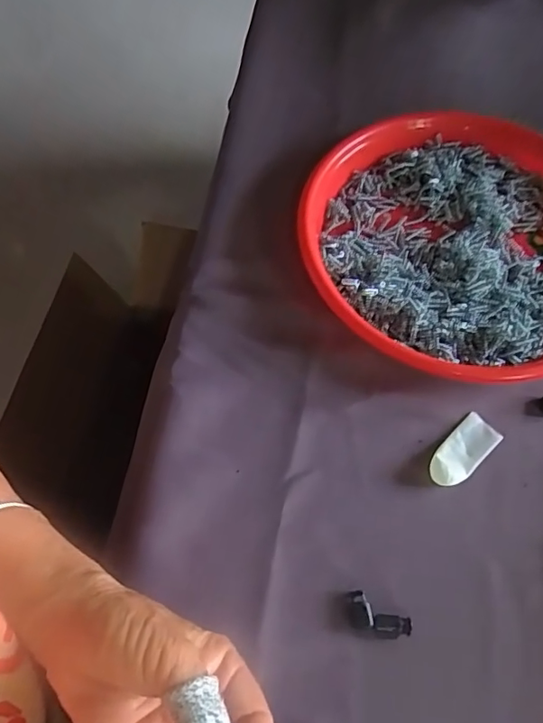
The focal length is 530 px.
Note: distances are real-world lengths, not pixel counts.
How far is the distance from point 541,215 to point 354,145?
0.504 ft

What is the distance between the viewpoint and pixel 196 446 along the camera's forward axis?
337mm

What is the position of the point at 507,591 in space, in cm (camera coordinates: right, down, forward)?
(13.8, 13.5, 29.2)

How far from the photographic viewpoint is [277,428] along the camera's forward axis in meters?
0.34

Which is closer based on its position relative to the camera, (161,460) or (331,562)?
(331,562)

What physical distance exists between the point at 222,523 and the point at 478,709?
0.17 meters

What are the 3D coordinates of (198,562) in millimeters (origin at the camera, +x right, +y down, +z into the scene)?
(-43, 119, 298)

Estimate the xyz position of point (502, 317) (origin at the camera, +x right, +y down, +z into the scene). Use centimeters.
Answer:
(15.8, -2.8, 36.3)

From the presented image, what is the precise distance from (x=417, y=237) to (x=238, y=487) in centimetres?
23.3

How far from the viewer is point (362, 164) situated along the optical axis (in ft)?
1.44

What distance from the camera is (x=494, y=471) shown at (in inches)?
12.91

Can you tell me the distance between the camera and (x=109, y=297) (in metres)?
0.73

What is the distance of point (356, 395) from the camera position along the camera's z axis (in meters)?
0.35

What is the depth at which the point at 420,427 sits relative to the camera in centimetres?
34.1

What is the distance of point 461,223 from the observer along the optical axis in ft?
1.36

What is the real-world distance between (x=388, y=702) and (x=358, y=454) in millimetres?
142

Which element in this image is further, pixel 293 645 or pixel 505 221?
pixel 505 221

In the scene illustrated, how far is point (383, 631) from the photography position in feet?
0.92

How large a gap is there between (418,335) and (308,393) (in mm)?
85

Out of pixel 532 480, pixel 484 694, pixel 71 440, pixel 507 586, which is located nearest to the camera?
pixel 484 694

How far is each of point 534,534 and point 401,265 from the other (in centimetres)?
20.3

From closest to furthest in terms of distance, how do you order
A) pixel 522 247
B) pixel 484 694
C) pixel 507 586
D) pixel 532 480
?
pixel 484 694 → pixel 507 586 → pixel 532 480 → pixel 522 247

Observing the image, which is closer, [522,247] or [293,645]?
[293,645]
